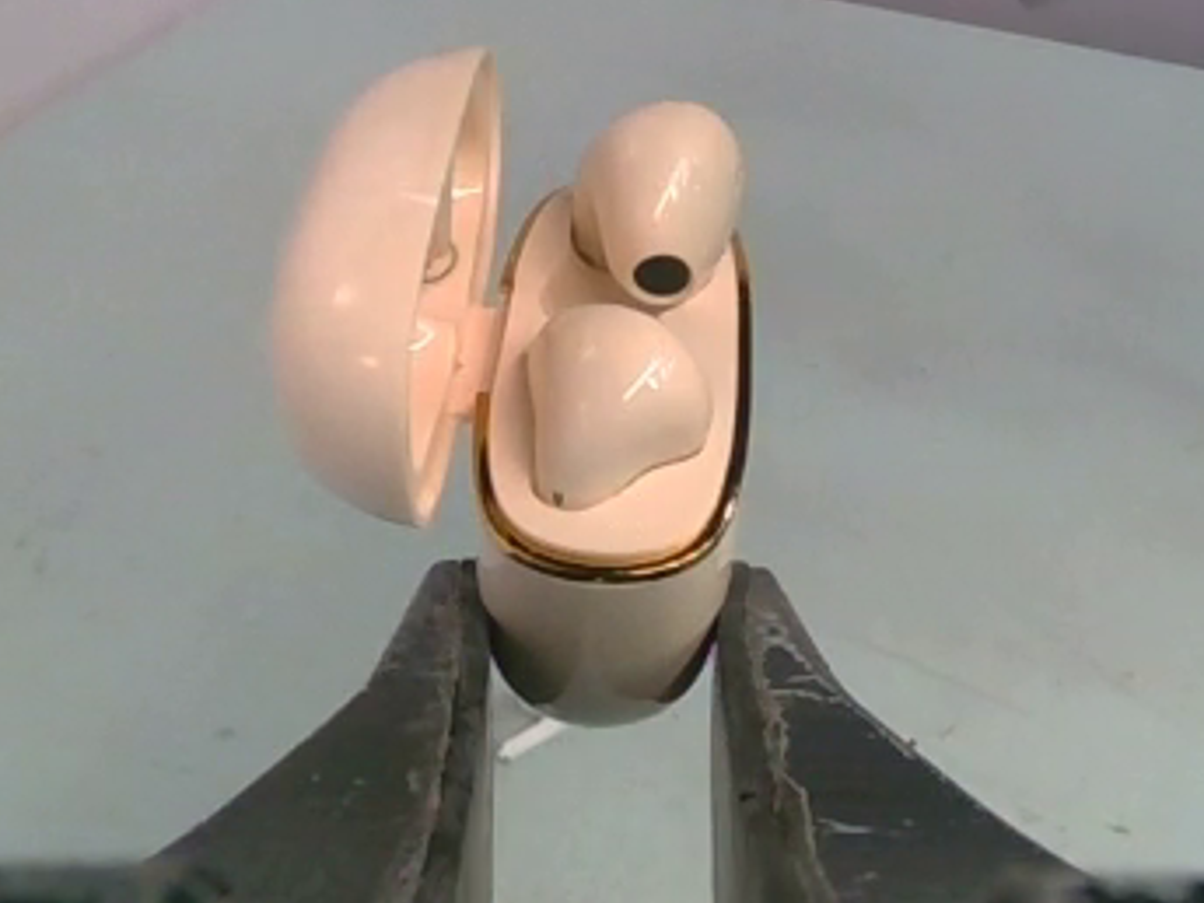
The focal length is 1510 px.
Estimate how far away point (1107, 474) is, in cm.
55.2
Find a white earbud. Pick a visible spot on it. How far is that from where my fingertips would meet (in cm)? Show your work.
Where the fingertips would meet: at (622, 593), depth ≈ 14.9 cm
White earbud: at (610, 372), depth ≈ 11.8 cm
Forward = object depth - fingertip depth = 11.8 - 14.9 = -3.1 cm
Right of the fingertips ≈ 0.0 cm
Down from the fingertips ≈ -2.1 cm
Total distance = √(forward² + right² + down²) = √((-3.1)² + 0.0² + (-2.1)²) = 3.7 cm
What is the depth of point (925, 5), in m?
0.88
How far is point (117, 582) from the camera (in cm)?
54.1
